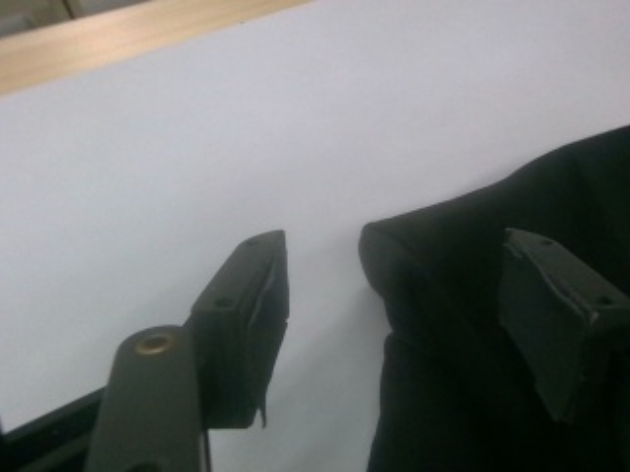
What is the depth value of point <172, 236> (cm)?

Looks like 16.4 cm.

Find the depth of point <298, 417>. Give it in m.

That's 0.124 m.

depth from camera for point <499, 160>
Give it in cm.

The depth is 18.7 cm.

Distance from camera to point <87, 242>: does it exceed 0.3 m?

no

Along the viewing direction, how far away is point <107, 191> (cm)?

17.8 cm or so.

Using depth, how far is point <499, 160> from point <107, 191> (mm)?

167 mm or so.

